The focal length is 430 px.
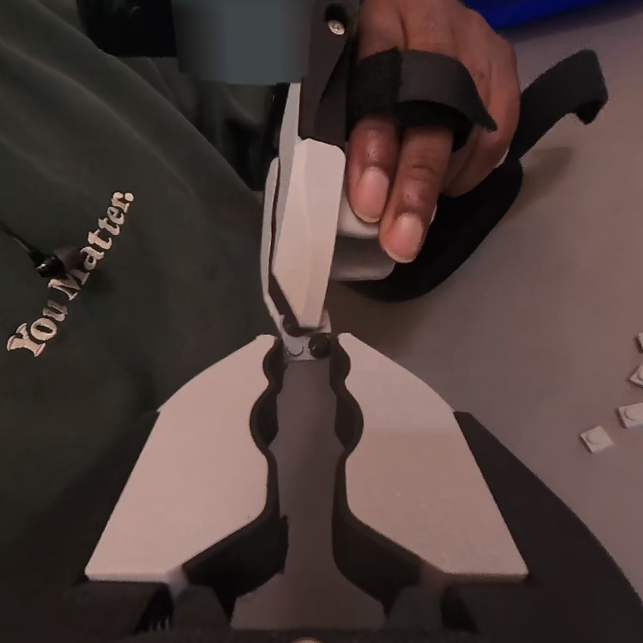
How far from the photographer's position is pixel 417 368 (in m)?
0.238

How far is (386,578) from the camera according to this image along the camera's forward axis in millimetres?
65

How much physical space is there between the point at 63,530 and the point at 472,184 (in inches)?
7.71

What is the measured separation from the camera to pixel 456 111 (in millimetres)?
146

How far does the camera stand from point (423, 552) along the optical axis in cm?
6.3

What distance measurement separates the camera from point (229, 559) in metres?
0.063

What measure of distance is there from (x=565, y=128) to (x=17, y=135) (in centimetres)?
31.2

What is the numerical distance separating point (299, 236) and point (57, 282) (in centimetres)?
16.4

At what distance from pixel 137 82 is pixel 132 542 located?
1.011 ft

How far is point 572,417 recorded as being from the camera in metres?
0.179

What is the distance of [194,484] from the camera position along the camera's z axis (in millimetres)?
73

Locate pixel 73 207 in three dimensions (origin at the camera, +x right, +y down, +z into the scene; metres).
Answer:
(-0.138, -0.061, 0.240)

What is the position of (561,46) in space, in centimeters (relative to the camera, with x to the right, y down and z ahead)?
(15.9, -17.9, 31.2)

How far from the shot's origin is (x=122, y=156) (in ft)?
0.872

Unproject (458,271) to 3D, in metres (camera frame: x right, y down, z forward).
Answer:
(0.081, -0.027, 0.260)

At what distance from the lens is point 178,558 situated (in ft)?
0.197
